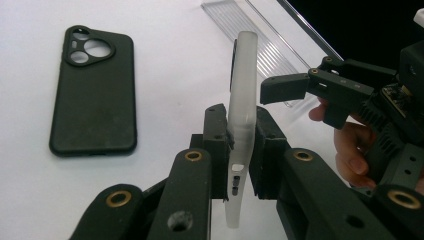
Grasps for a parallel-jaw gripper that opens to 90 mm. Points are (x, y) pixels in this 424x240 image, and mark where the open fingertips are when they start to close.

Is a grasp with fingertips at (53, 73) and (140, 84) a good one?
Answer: Yes

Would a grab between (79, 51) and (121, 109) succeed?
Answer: No

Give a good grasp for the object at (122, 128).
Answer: [[51, 83], [140, 89]]

